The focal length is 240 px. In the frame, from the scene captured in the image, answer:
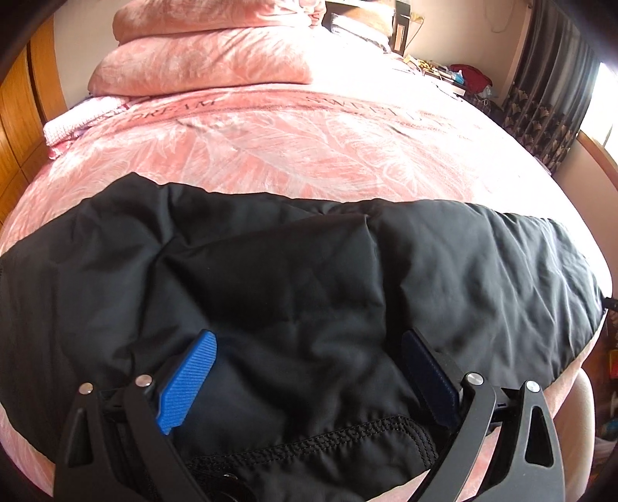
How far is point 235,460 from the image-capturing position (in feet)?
0.256

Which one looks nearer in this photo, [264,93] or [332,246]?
[332,246]

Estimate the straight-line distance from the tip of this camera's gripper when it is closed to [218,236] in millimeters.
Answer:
81

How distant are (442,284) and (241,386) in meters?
0.132

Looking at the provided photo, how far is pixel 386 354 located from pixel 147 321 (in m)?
0.137

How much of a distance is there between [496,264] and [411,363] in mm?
138

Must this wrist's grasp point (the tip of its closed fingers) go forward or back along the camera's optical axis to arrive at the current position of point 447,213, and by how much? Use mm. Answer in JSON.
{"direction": "forward", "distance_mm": 30}

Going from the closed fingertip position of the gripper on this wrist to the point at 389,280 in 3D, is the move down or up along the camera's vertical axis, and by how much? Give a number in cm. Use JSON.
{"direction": "up", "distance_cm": 2.4}

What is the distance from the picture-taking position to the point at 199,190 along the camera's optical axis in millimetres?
163

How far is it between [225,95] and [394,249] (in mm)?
464

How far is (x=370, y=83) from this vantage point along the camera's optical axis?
20.78 inches

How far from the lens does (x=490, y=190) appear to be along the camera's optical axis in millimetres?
279

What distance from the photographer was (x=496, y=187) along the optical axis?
0.290 meters

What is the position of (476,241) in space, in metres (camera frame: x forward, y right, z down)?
(0.162, 0.141, -0.017)

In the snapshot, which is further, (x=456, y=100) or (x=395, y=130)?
(x=456, y=100)

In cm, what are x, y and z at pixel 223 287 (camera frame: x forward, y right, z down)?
(12.3, -4.6, 1.4)

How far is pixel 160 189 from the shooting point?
0.499 ft

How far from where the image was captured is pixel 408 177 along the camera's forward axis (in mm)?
254

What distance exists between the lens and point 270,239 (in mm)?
134

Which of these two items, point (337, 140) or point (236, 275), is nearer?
point (236, 275)

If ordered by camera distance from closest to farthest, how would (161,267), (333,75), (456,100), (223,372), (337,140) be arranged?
(223,372)
(161,267)
(337,140)
(333,75)
(456,100)

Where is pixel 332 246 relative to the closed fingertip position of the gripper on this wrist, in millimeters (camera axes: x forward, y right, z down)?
(0, 13, -43)

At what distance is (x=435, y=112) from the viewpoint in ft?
1.482

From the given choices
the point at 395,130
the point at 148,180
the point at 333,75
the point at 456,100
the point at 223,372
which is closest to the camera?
the point at 223,372

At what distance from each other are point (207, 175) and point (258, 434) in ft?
0.763

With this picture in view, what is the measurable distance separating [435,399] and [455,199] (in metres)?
0.262

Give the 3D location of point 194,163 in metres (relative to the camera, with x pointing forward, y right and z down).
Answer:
(0.235, -0.132, -0.114)
